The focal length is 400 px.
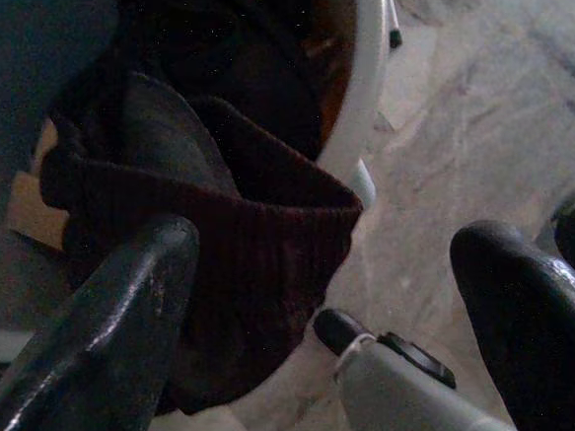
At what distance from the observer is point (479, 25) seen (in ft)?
2.50

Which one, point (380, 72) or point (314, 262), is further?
point (380, 72)

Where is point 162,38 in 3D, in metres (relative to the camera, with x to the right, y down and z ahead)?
(-0.070, -0.099, 0.225)

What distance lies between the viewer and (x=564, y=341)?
0.06 m

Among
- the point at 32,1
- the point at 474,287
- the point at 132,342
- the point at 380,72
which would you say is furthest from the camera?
the point at 32,1

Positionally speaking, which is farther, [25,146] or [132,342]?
[25,146]

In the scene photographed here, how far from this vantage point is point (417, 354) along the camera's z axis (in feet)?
1.21

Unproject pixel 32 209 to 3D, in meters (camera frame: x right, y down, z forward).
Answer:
(-0.189, -0.004, 0.298)

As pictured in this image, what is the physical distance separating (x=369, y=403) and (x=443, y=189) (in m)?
0.50

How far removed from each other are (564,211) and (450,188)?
0.29 m

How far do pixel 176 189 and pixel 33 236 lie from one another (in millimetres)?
246

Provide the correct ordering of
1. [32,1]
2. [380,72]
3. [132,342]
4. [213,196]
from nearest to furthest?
[132,342]
[213,196]
[380,72]
[32,1]

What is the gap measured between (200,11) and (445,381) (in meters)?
0.34

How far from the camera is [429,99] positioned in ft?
2.45

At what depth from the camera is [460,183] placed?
0.71m

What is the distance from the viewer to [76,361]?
0.184 ft

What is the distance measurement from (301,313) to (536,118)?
757mm

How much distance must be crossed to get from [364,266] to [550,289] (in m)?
0.66

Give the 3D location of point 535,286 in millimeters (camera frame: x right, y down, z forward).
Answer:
(43, 12, 67)

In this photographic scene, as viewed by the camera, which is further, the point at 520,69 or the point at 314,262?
the point at 520,69

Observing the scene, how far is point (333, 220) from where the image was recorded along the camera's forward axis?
131 mm

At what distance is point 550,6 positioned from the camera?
749 millimetres

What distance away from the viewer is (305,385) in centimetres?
68.3
